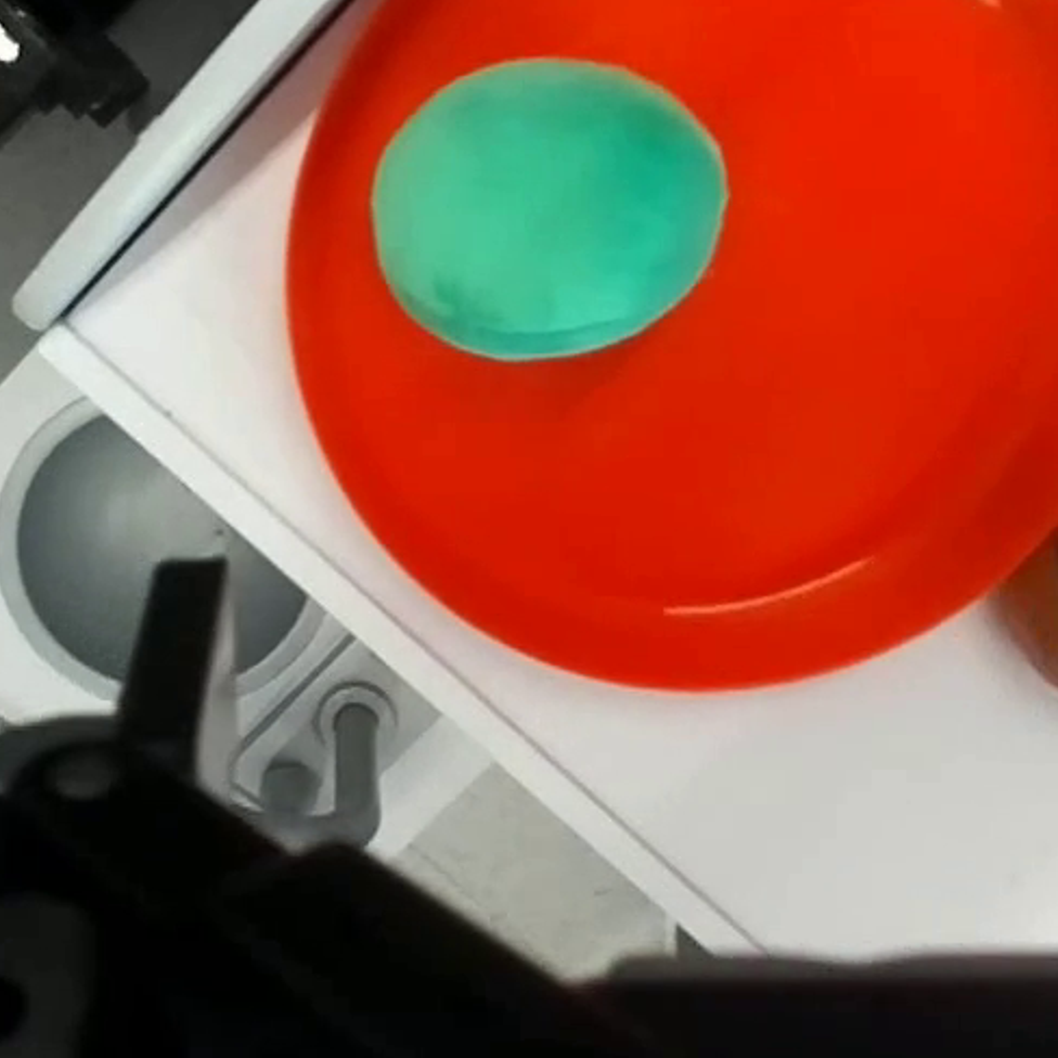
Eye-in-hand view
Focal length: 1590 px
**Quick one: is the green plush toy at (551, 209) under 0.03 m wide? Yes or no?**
no

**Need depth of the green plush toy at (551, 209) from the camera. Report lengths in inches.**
about 11.5 in

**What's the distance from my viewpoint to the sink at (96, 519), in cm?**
about 77.7 cm

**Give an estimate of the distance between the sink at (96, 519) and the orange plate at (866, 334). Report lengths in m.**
about 0.496 m

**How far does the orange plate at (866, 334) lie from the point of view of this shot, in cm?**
about 35.2 cm

